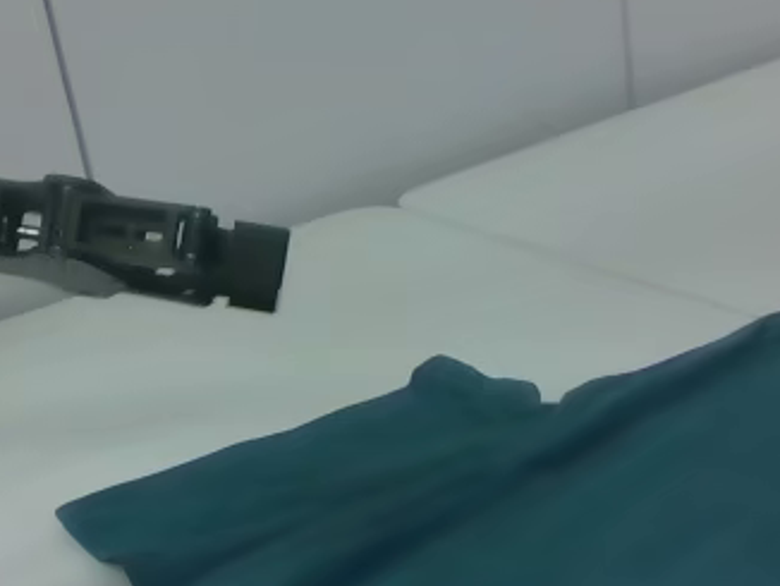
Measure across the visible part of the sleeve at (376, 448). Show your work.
Actual size ≈ 19.4 cm
Edge pixels: (98, 558), (532, 387)
Size in pixels = √((532 - 98)² + (558 - 387)²) = 466 px
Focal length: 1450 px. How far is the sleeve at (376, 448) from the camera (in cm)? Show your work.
Depth = focal length × actual size / size in pixels = 1450 × 19.4 / 466 = 60.4 cm
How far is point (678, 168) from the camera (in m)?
0.863
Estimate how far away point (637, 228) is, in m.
0.777
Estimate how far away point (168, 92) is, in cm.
89.0
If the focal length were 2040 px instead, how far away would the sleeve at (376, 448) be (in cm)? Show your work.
Depth = focal length × actual size / size in pixels = 2040 × 19.4 / 466 = 84.9 cm
